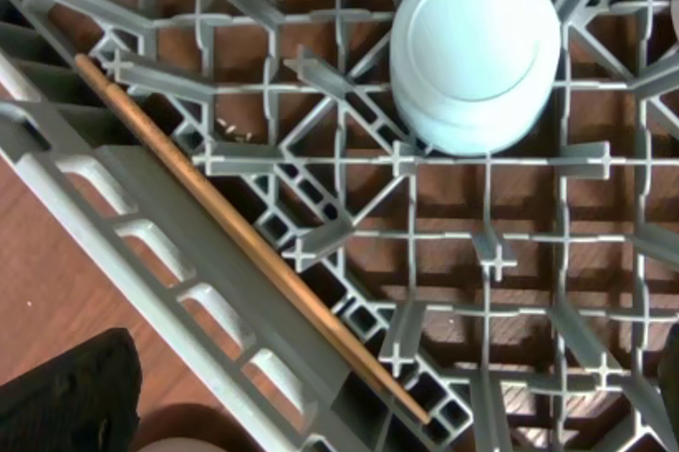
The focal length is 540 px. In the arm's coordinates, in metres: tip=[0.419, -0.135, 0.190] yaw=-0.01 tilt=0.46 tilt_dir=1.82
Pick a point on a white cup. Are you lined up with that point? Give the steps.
White cup: at (476, 48)
Spot straight below the gripper: (436, 248)
Gap right in the picture ≈ 0.018 m
Gap up in the picture ≈ 0.079 m
Picture right, in the arm's axes = (cos(yaw), sin(yaw)) = (cos(-0.01), sin(-0.01)) = (1.000, -0.010)
Picture up, in the arm's axes = (-sin(yaw), cos(yaw)) = (0.010, 1.000)
Move = gap right × picture right + gap up × picture up = 0.018 × (1.000, -0.010) + 0.079 × (0.010, 1.000) = (0.019, 0.079) m
Target = tip + move = (0.419, -0.135) + (0.019, 0.079) = (0.438, -0.056) m
Length of the move = √(0.019² + 0.079²) = 0.081 m
Lined up (within 0.02 m)? 0.081 ≥ 0.02, so no
